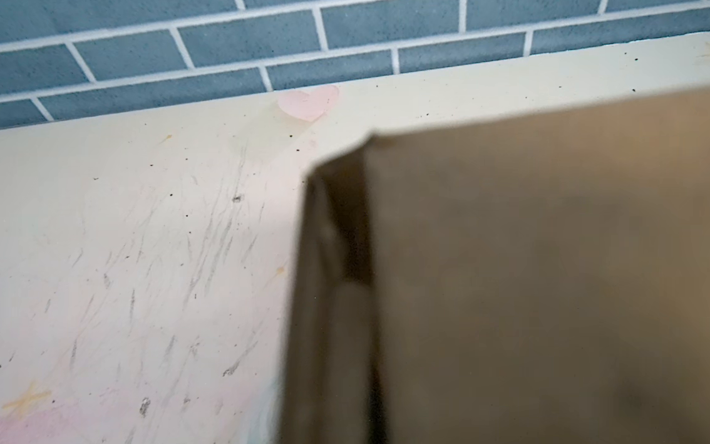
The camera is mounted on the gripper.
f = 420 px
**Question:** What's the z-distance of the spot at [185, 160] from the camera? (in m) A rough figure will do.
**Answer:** About 0.34 m.

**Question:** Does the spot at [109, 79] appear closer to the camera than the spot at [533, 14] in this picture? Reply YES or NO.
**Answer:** NO.

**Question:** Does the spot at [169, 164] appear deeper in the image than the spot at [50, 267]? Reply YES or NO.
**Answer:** YES.

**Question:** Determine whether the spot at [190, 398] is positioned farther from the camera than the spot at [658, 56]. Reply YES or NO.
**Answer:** NO.

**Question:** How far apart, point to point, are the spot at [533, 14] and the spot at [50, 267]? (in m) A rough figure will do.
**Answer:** About 0.42 m.

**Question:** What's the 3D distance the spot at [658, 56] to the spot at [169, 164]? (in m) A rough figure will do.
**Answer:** About 0.40 m.

